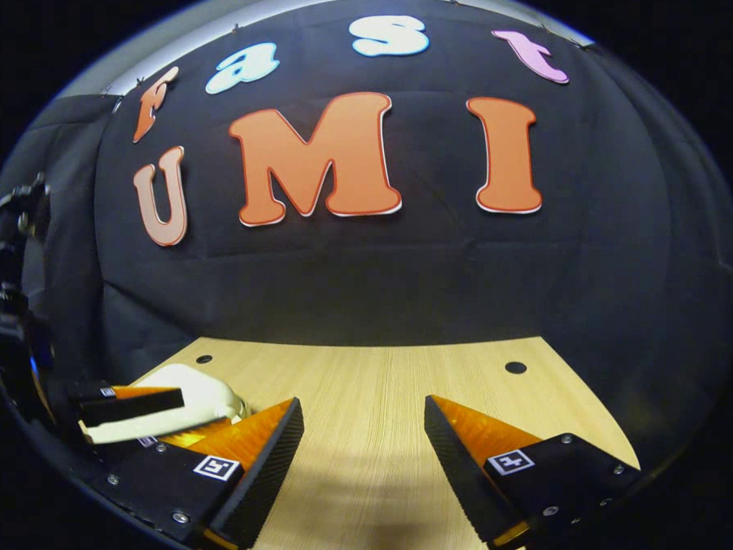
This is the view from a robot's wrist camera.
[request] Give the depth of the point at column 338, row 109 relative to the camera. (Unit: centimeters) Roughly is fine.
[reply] 42 cm.
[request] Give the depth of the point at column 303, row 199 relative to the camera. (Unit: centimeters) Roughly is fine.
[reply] 50 cm.
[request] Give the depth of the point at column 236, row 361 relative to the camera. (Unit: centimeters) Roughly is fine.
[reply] 61 cm.
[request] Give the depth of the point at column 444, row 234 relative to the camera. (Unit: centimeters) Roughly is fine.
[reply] 50 cm.
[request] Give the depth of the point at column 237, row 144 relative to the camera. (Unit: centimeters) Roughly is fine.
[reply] 47 cm.
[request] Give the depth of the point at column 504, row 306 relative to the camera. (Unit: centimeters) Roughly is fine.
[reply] 55 cm.
